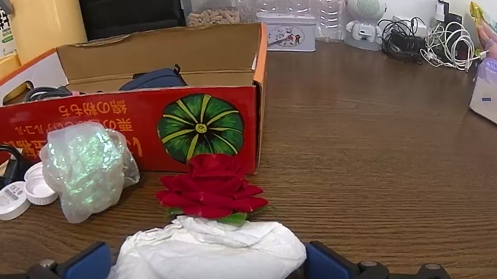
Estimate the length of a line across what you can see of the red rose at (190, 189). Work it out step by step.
Real size ≈ 5.2 cm
Opposite edges: (156, 195), (245, 180)
Size in the image = sqrt((245 - 156)^2 + (195 - 180)^2) = 90 px
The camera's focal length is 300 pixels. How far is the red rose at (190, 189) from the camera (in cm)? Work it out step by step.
Depth = focal length * real size / size in the image = 300 * 5.2 / 90 = 17.3 cm
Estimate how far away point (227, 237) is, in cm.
14.0
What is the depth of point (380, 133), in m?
0.250
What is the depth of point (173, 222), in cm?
16.6
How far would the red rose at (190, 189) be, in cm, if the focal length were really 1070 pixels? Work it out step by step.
Depth = focal length * real size / size in the image = 1070 * 5.2 / 90 = 61.8 cm
